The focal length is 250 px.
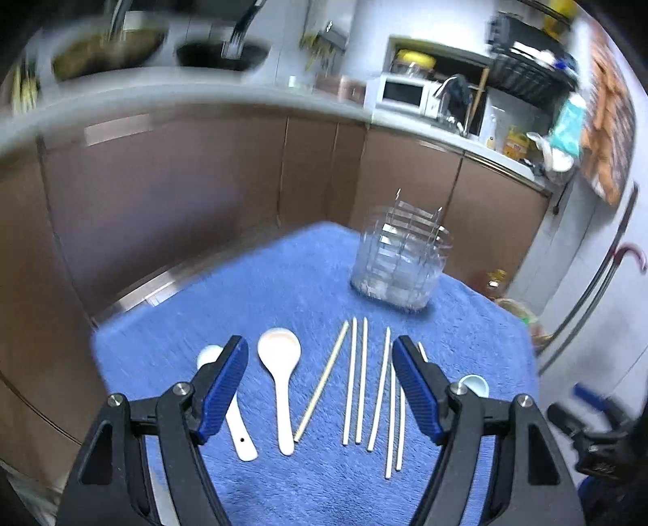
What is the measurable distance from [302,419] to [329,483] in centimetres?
7.8

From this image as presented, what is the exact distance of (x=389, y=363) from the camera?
310 mm

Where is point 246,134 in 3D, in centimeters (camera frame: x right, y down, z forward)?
(-16.2, -29.8, 46.3)

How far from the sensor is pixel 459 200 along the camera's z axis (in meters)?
0.93

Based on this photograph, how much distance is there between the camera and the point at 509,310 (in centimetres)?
79.9

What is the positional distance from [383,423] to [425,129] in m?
1.06

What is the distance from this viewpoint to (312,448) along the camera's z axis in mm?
204

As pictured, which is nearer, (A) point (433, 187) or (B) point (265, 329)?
(B) point (265, 329)

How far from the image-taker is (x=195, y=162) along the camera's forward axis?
0.39 m

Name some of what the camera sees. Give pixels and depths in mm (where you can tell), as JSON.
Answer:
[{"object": "clear plastic utensil holder", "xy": [401, 263]}, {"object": "blue towel", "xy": [308, 283], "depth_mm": 425}, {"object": "sink tap", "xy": [467, 119], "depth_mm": 1020}, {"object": "pale blue spoon", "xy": [474, 384]}, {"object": "microwave", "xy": [405, 93], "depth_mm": 1198}]

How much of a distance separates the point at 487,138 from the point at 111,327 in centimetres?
176.3

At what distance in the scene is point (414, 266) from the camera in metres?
0.35

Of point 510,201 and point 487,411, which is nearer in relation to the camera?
point 487,411

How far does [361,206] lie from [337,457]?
113.8cm

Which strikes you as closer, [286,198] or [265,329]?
[265,329]

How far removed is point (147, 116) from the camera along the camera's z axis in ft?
0.84

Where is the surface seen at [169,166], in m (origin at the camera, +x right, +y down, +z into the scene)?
(-0.261, -0.183, 0.343)

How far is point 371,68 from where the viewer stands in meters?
1.21
